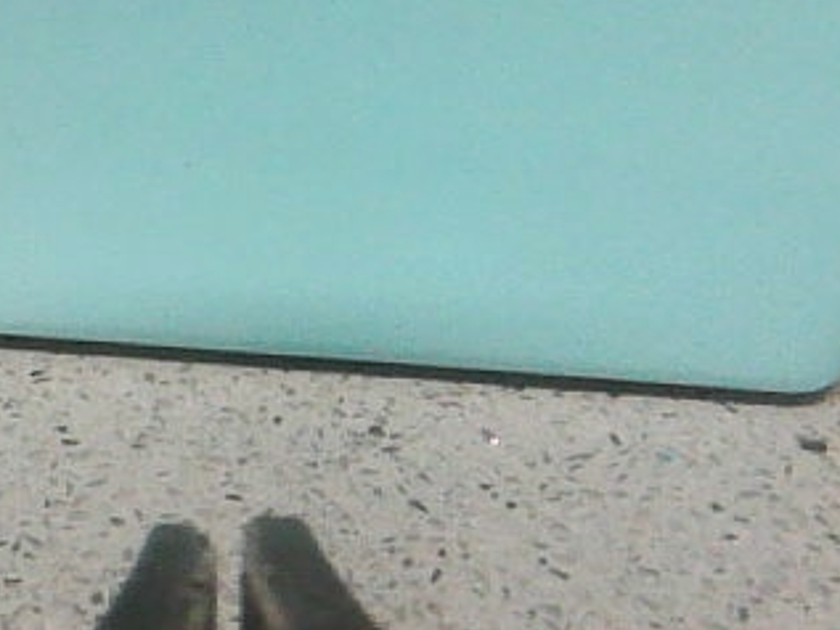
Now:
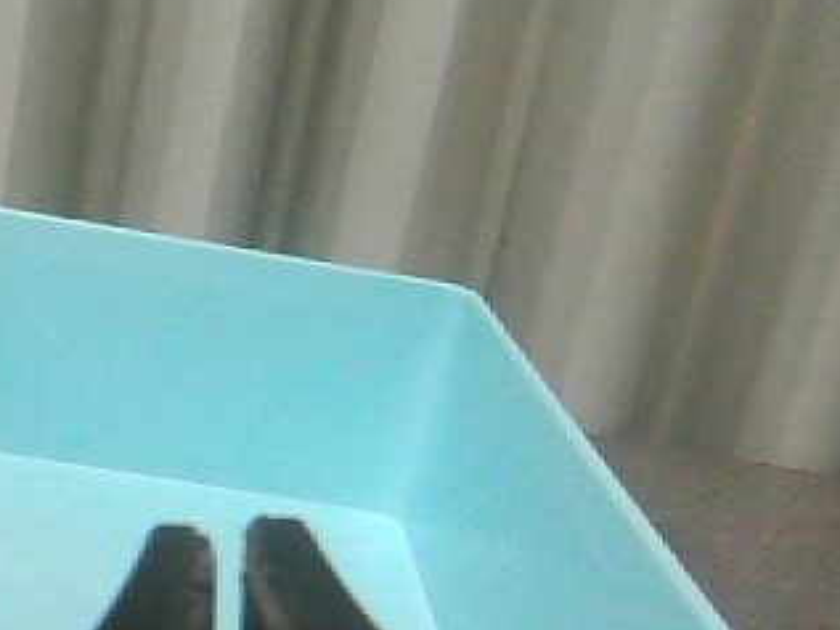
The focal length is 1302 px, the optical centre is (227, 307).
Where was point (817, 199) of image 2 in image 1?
out of view
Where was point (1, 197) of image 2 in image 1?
out of view
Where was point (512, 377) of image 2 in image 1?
out of view
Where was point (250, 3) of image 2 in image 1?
out of view
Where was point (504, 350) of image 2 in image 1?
out of view
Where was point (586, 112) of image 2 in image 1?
out of view
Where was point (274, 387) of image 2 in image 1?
out of view
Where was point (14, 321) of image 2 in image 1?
out of view
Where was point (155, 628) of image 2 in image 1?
on the gripper
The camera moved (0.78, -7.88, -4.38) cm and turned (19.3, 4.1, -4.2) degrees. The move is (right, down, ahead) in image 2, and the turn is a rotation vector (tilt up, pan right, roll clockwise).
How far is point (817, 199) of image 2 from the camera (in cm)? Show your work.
Same point in image 1: out of view, so can't triangulate
Estimated depth ≈ 68.6 cm
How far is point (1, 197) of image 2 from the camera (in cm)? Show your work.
Same point in image 1: out of view, so can't triangulate
Estimated depth ≈ 64.9 cm
